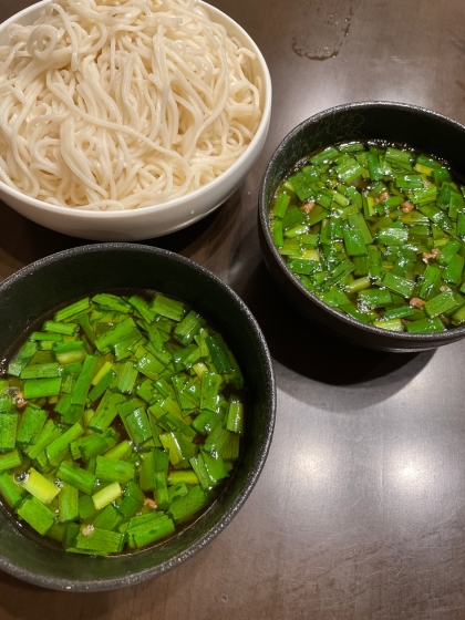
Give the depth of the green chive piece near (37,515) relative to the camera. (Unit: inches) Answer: roughly 12.1 inches
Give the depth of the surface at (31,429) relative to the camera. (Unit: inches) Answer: roughly 12.8 inches
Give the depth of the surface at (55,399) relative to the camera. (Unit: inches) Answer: roughly 13.3 inches
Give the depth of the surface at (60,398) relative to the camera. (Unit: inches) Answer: roughly 13.3 inches
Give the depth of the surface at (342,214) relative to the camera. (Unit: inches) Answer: roughly 15.2 inches
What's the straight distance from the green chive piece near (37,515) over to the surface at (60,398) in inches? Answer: roughly 2.4 inches
